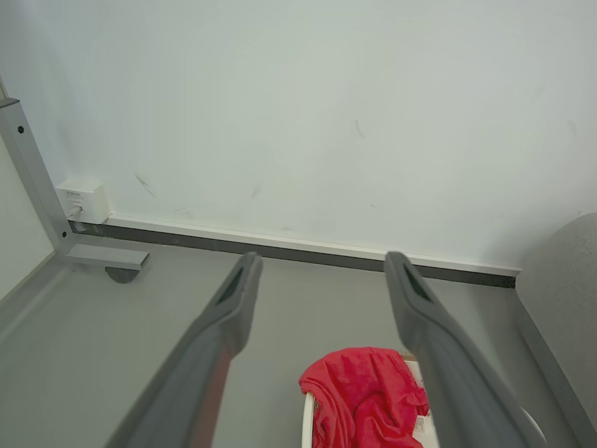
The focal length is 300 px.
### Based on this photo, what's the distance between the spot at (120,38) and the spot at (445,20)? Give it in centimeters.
58.2

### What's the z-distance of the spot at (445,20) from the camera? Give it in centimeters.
50.6

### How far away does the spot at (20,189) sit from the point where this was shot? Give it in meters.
0.566

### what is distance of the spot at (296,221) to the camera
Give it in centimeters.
76.4

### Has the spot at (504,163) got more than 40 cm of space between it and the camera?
Yep.

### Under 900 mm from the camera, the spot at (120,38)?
Yep.

